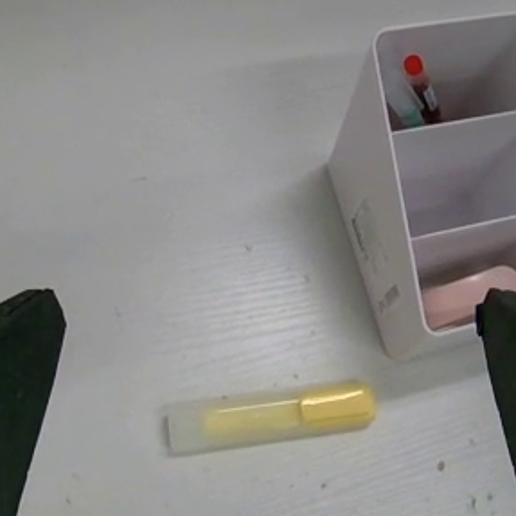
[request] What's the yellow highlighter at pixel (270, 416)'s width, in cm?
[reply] I'd say 2.7 centimeters.
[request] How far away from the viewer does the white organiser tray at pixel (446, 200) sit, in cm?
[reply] Its depth is about 46.4 centimeters.
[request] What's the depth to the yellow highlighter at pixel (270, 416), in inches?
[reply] Looks like 15.5 inches.
